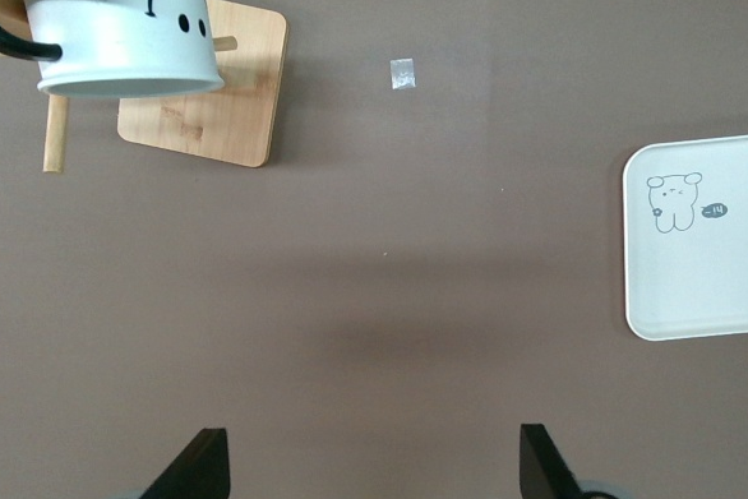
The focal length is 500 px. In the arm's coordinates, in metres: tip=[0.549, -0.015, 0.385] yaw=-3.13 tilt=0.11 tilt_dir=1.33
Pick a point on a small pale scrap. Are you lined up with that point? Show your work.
Small pale scrap: pixel (402, 78)
Going straight down, the gripper lands at: (409, 237)
Offset right in the image ≈ -0.003 m
Offset up in the image ≈ 0.169 m
Image right, in the arm's axes = (cos(yaw), sin(yaw)) = (cos(-3.13), sin(-3.13)) = (-1.000, -0.012)
Image up, in the arm's axes = (-sin(yaw), cos(yaw)) = (0.012, -1.000)
Move = offset right × image right + offset up × image up = -0.003 × (-1.000, -0.012) + 0.169 × (0.012, -1.000) = (0.005, -0.169) m
Target = tip + move = (0.549, -0.015) + (0.005, -0.169) = (0.554, -0.184) m
Distance to move = √(0.005² + (-0.169)²) = 0.169 m
Lined up (within 0.02 m)? 0.169 ≥ 0.02, so no
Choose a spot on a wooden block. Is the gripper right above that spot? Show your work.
Wooden block: pixel (224, 124)
Going straight down, the gripper lands at: (409, 237)
Offset right in the image ≈ -0.193 m
Offset up in the image ≈ 0.126 m
Image right, in the arm's axes = (cos(yaw), sin(yaw)) = (cos(-3.13), sin(-3.13)) = (-1.000, -0.012)
Image up, in the arm's axes = (-sin(yaw), cos(yaw)) = (0.012, -1.000)
Move = offset right × image right + offset up × image up = -0.193 × (-1.000, -0.012) + 0.126 × (0.012, -1.000) = (0.195, -0.124) m
Target = tip + move = (0.549, -0.015) + (0.195, -0.124) = (0.744, -0.139) m
Distance to move = √(0.195² + (-0.124)²) = 0.231 m
Lined up (within 0.02 m)? 0.231 ≥ 0.02, so no
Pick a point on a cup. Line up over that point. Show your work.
Cup: pixel (116, 8)
Going straight down, the gripper lands at: (409, 237)
Offset right in the image ≈ -0.133 m
Offset up in the image ≈ 0.167 m
Image right, in the arm's axes = (cos(yaw), sin(yaw)) = (cos(-3.13), sin(-3.13)) = (-1.000, -0.012)
Image up, in the arm's axes = (-sin(yaw), cos(yaw)) = (0.012, -1.000)
Move = offset right × image right + offset up × image up = -0.133 × (-1.000, -0.012) + 0.167 × (0.012, -1.000) = (0.135, -0.165) m
Target = tip + move = (0.549, -0.015) + (0.135, -0.165) = (0.684, -0.180) m
Distance to move = √(0.135² + (-0.165)²) = 0.213 m
Lined up already (within 0.02 m)? 0.213 ≥ 0.02, so no
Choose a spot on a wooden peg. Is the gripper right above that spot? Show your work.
Wooden peg: pixel (60, 104)
Going straight down, the gripper lands at: (409, 237)
Offset right in the image ≈ -0.203 m
Offset up in the image ≈ 0.127 m
Image right, in the arm's axes = (cos(yaw), sin(yaw)) = (cos(-3.13), sin(-3.13)) = (-1.000, -0.012)
Image up, in the arm's axes = (-sin(yaw), cos(yaw)) = (0.012, -1.000)
Move = offset right × image right + offset up × image up = -0.203 × (-1.000, -0.012) + 0.127 × (0.012, -1.000) = (0.205, -0.125) m
Target = tip + move = (0.549, -0.015) + (0.205, -0.125) = (0.754, -0.140) m
Distance to move = √(0.205² + (-0.125)²) = 0.240 m
Lined up (within 0.02 m)? 0.240 ≥ 0.02, so no
